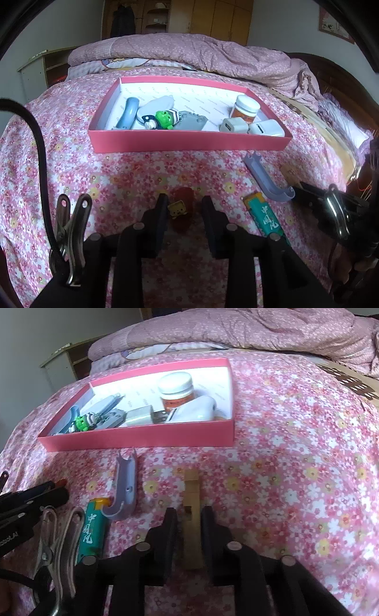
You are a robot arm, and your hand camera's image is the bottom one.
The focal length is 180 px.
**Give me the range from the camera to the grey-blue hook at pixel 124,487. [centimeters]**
I'd estimate 14 centimeters.

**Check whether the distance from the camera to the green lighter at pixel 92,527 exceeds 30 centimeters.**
nope

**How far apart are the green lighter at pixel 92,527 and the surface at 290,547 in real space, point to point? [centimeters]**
About 14 centimeters, straight-line.

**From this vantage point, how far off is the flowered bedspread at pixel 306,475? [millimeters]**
About 123 millimeters from the camera.

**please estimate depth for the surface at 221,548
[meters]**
About 0.08 meters from the camera.

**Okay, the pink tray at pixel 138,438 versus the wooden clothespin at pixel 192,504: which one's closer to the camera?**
The wooden clothespin, it seems.

